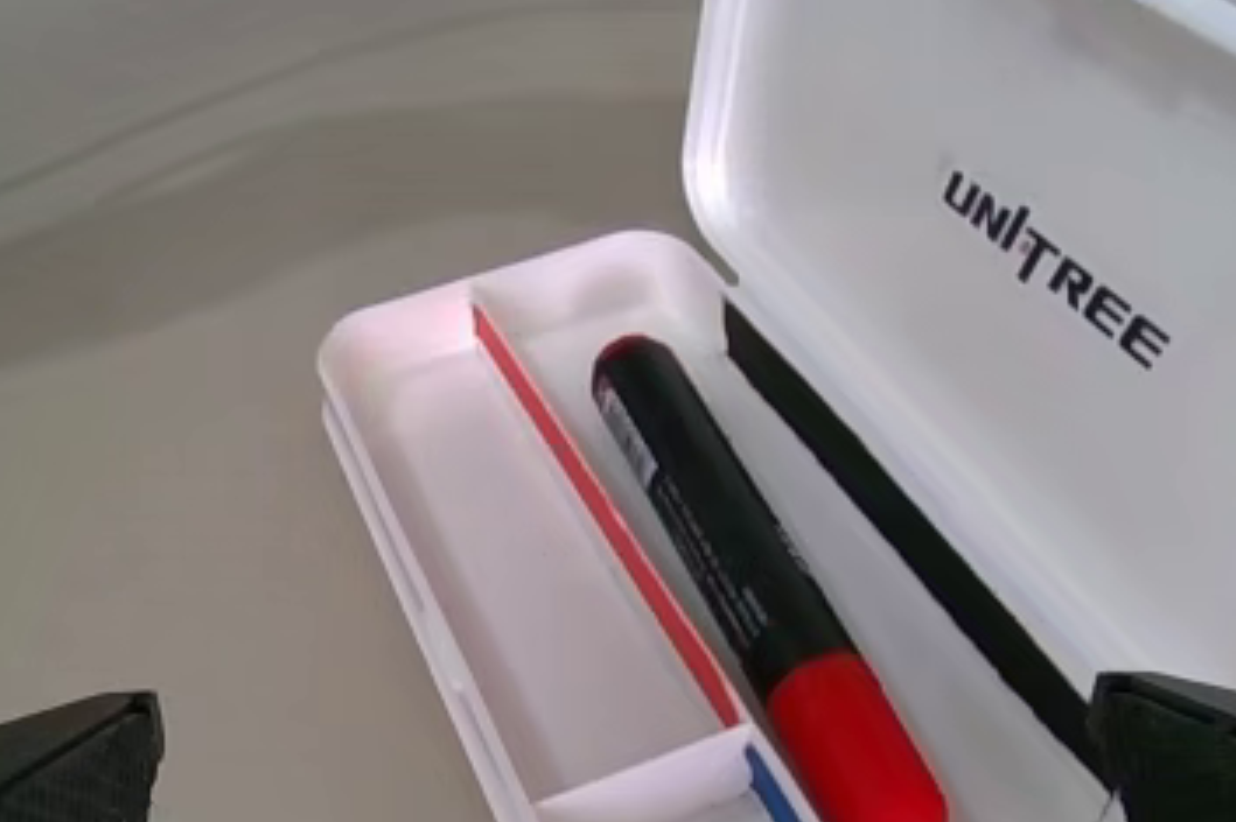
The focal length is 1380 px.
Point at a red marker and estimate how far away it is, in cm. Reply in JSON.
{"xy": [849, 750], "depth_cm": 21.2}
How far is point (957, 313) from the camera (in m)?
0.235
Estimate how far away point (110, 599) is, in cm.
27.0
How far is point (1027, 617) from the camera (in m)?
0.222
